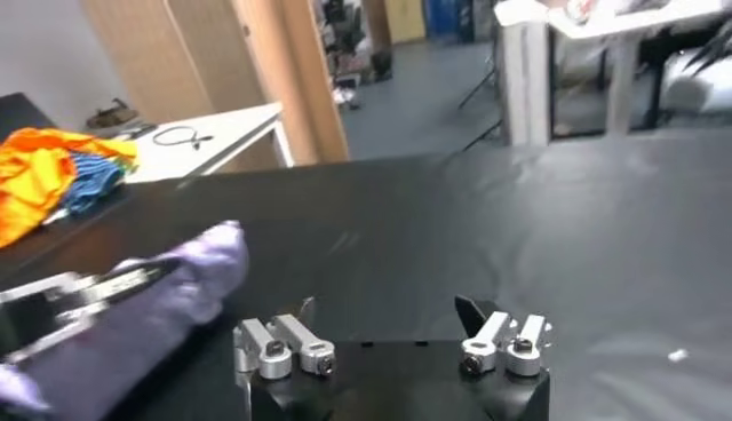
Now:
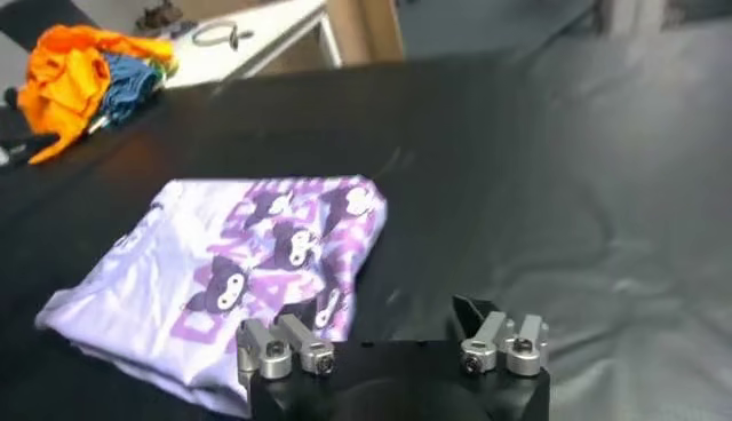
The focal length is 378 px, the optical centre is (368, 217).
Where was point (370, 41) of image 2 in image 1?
[317, 146]
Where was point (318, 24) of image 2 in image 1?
[272, 131]
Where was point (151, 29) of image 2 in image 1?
[102, 127]
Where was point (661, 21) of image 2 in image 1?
[547, 137]
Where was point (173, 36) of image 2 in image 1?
[133, 136]
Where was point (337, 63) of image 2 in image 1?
[289, 163]
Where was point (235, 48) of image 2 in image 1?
[196, 148]
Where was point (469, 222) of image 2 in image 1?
[400, 284]
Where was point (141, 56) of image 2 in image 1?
[107, 155]
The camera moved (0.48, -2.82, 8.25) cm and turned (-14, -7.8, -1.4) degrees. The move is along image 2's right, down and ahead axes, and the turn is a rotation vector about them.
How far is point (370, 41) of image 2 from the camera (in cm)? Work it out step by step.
Same point in image 1: (317, 146)
Lens distortion: small
With the camera's turn undone = (317, 146) rotated by (14, 7.8, 1.4) degrees = (370, 44)
Parallax in y = 44 - 41 = 3 px, too small to triangulate
Estimated depth ~ 234.3 cm
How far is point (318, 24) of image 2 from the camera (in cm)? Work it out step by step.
Same point in image 1: (272, 131)
Lens distortion: small
With the camera's turn undone = (272, 131) rotated by (14, 7.8, 1.4) degrees = (323, 28)
Parallax in x = 323 - 318 = 5 px, too small to triangulate
Estimated depth ~ 115.5 cm
